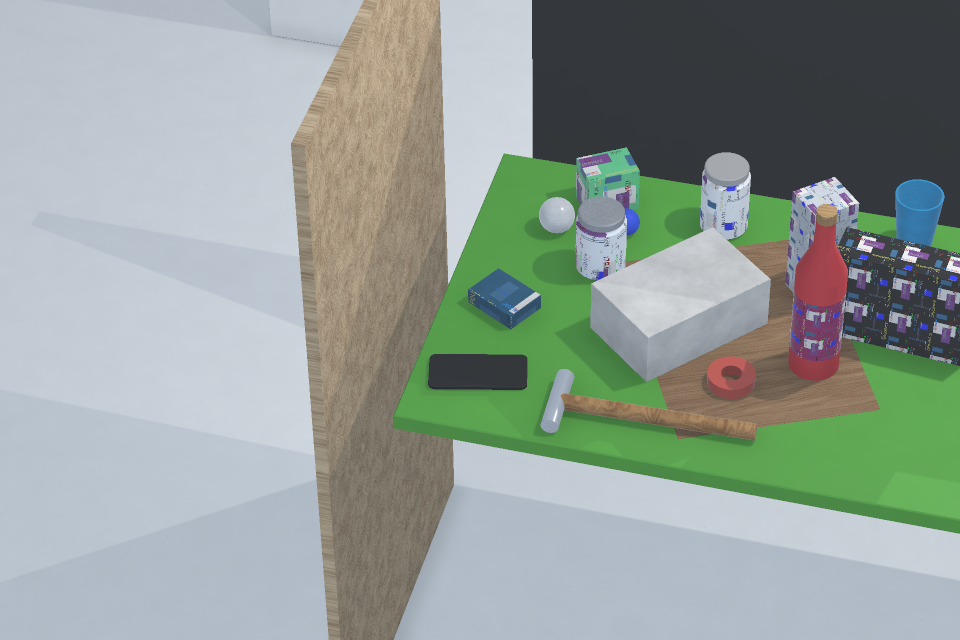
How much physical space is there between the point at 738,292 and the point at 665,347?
14.1cm

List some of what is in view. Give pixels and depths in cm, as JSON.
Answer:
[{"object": "cup", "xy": [918, 211], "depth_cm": 437.8}, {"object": "jar", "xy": [600, 237], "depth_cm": 436.2}]

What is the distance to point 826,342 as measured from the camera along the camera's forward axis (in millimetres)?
4209

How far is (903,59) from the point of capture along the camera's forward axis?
4600mm

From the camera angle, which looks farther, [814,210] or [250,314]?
[250,314]

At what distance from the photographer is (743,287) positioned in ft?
14.034

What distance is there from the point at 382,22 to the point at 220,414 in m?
1.396

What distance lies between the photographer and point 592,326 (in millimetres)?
4344

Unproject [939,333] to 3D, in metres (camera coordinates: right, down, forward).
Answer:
(0.683, 0.020, 4.251)

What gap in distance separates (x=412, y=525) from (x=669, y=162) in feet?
2.525

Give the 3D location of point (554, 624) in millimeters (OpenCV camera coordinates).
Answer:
(130, 532, 4994)

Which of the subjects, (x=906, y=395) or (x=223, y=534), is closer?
(x=906, y=395)

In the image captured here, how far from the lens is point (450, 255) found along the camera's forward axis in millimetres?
5711

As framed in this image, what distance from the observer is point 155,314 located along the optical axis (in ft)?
18.359

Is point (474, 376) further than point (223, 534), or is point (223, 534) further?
point (223, 534)

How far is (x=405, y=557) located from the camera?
16.250ft

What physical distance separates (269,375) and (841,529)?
3.715 feet

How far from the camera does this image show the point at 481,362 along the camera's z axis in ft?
14.069
